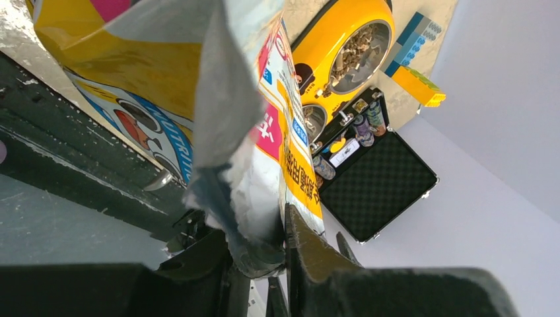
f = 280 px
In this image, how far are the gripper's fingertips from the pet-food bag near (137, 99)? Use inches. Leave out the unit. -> 3.2
